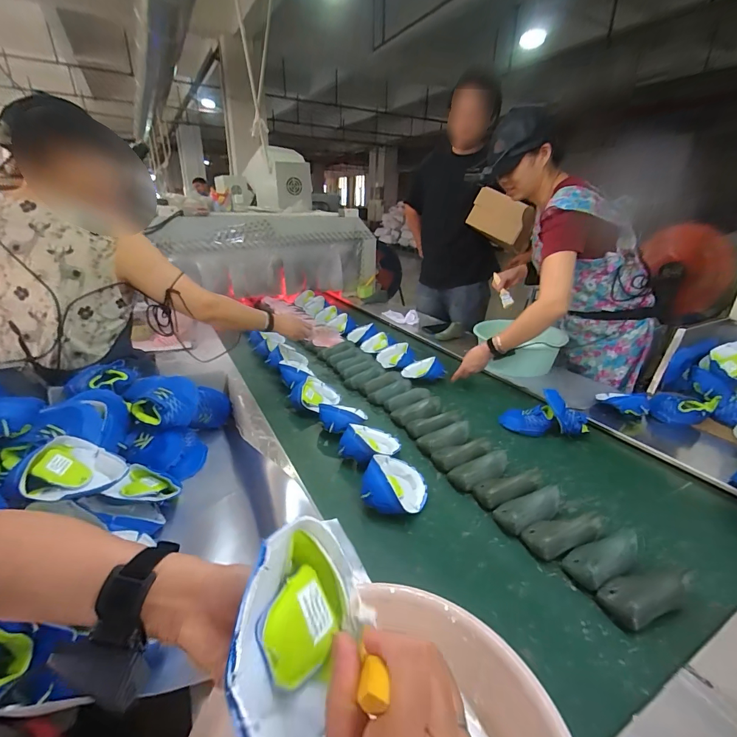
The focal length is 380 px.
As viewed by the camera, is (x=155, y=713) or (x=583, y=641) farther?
(x=583, y=641)

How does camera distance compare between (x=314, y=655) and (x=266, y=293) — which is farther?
(x=266, y=293)

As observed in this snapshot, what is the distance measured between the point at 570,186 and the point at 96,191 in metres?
1.394

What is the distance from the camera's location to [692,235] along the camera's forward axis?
1.670 m

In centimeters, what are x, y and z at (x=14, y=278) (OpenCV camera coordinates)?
(-80.8, -20.6, 86.9)

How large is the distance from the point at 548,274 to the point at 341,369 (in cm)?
72.7

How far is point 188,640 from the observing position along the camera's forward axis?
0.290m

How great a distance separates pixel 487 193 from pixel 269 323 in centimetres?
115.6

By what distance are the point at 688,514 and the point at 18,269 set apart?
153.3cm

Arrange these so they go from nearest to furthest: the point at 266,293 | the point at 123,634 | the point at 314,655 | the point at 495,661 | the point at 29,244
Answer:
the point at 314,655 < the point at 123,634 < the point at 495,661 < the point at 29,244 < the point at 266,293

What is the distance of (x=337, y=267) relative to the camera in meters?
2.404

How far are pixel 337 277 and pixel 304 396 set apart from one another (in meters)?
1.489

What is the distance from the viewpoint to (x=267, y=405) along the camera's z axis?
1.142 m

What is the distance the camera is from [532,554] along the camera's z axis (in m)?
0.670

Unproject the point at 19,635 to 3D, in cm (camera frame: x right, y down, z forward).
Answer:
(-33.9, 25.9, 36.9)

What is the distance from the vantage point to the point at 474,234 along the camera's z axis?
6.194 ft

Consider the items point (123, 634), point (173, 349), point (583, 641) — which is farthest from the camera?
point (173, 349)

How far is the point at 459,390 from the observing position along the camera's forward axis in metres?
1.311

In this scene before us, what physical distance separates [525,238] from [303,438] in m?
1.292

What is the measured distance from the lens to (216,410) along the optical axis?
3.043ft

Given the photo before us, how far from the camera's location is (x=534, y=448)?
38.03 inches

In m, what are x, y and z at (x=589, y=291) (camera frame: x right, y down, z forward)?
(0.711, -0.248, 1.225)

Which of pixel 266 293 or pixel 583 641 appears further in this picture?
pixel 266 293
